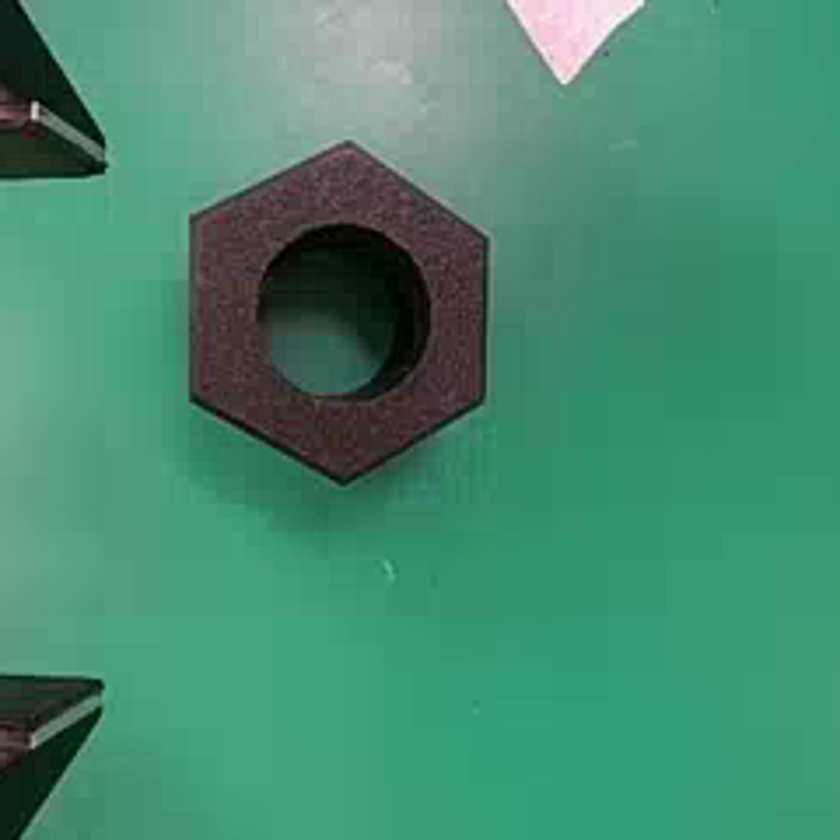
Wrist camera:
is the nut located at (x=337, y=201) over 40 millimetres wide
yes
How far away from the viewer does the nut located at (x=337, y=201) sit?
Around 21.5 centimetres.
